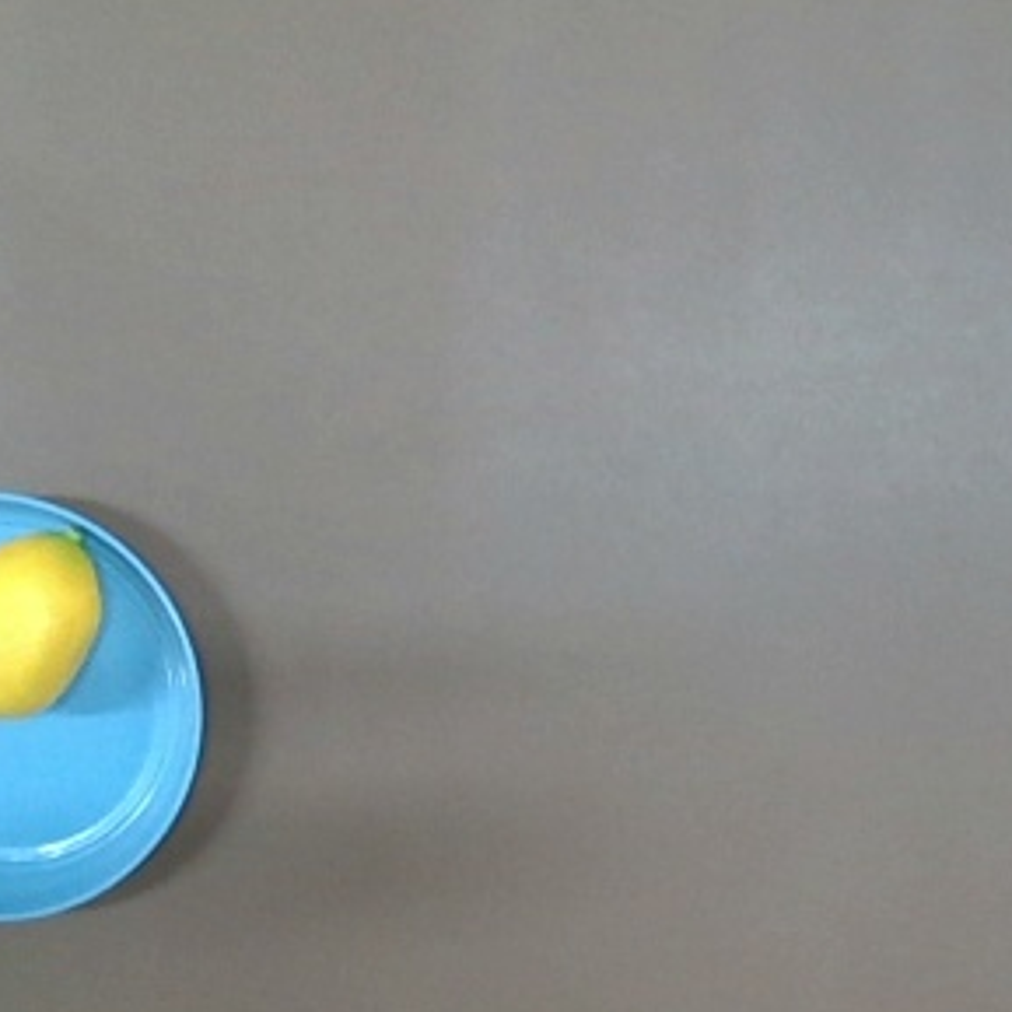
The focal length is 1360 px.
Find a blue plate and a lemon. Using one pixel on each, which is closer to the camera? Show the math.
Blue plate: at (64, 796), depth ≈ 63.7 cm
Lemon: at (15, 625), depth ≈ 57.8 cm
Depths: 57.8 < 63.7
Closer to the camera: lemon
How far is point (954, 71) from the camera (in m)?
0.618
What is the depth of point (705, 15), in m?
0.620
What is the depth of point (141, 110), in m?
0.628
